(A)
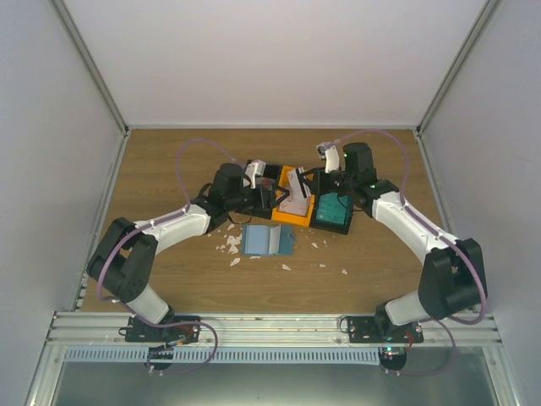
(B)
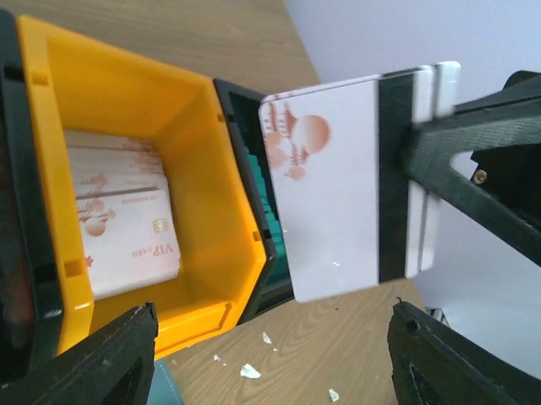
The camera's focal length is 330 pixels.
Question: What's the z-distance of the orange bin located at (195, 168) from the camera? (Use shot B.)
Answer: approx. 247 millimetres

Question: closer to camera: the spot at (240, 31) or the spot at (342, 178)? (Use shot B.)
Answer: the spot at (342, 178)

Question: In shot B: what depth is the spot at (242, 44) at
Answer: approx. 450 millimetres

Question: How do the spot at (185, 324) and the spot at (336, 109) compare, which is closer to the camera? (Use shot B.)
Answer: the spot at (336, 109)

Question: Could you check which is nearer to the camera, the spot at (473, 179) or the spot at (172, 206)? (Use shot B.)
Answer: the spot at (473, 179)

